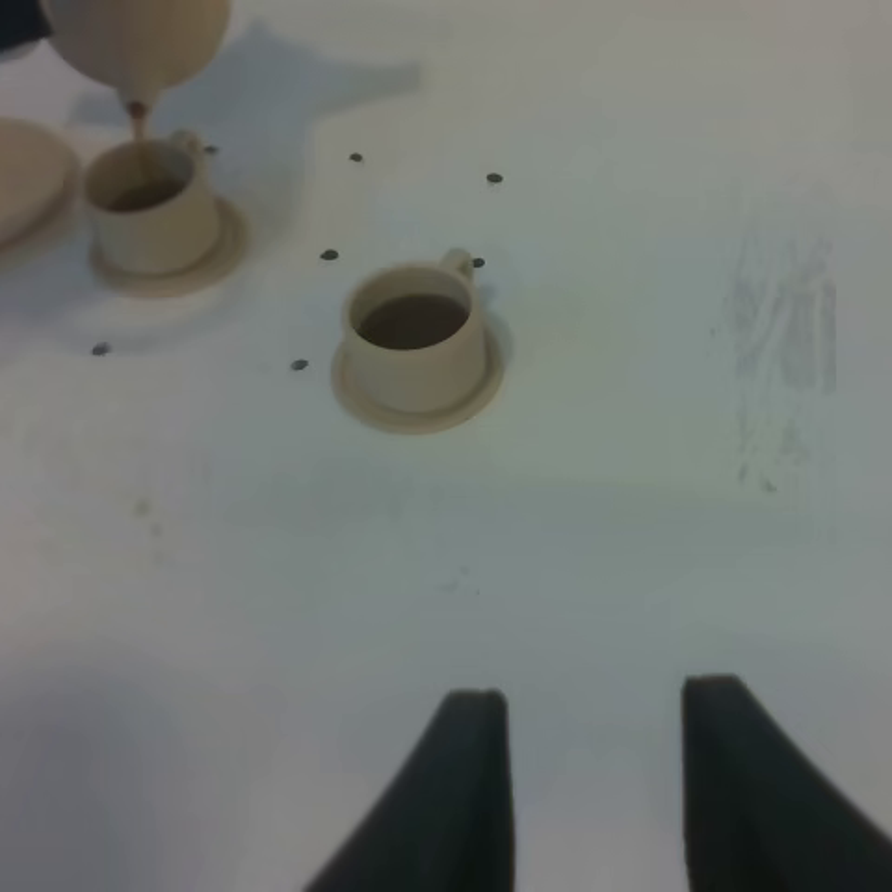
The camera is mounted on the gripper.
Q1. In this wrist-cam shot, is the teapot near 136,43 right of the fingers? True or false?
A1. false

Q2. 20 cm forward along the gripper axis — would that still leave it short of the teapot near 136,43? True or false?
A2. true

